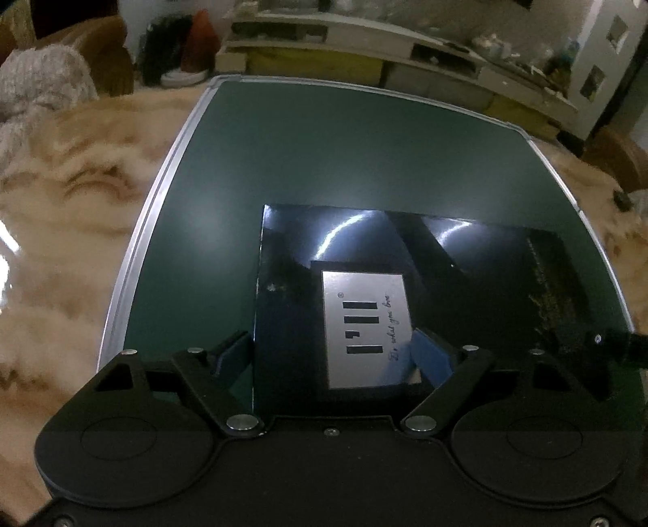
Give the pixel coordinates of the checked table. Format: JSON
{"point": null}

How far does the camera sit from the dark green board seen at (324, 154)? Answer in millimetres. Format: JSON
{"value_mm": 297}

Judging by depth only, is the surface at (367, 219) nearer to the viewer than the silver label? Format: JSON
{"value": false}

What's the spatial distance between the flat glossy black box seen at (409, 283) and the surface at (401, 133)? Answer in millimetres. Format: JSON
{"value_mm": 253}

